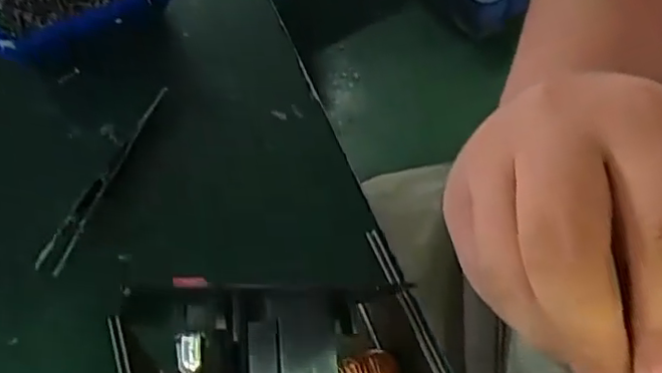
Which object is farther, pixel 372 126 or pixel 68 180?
pixel 372 126

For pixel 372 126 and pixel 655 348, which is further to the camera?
pixel 372 126

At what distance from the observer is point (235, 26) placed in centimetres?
37.4

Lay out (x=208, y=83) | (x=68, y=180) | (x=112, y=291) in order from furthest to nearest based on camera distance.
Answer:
(x=208, y=83) → (x=68, y=180) → (x=112, y=291)

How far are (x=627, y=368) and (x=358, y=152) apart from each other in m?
1.176

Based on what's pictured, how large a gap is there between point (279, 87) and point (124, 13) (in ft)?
0.326

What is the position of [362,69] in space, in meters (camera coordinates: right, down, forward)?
(0.072, -0.266, 1.429)

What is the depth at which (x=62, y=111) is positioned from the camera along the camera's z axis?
0.352 meters

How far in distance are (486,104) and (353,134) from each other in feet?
0.999

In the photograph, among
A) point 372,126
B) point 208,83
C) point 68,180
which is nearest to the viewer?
point 68,180

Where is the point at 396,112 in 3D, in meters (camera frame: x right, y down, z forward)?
(0.145, -0.163, 1.389)

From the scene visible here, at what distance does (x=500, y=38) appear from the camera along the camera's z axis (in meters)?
1.429

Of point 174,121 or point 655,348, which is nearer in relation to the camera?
point 655,348

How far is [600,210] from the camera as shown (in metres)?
0.158

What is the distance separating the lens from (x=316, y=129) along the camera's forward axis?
0.342m

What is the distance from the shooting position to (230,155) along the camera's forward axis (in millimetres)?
327

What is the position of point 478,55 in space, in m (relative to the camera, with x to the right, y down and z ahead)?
(0.335, -0.297, 1.423)

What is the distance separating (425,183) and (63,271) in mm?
275

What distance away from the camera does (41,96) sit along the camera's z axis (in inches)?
13.94

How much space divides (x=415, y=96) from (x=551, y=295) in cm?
126.9

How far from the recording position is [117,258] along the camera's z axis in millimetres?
296

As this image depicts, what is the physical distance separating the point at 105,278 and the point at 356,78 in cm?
118.6

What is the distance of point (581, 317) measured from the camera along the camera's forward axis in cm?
15.8
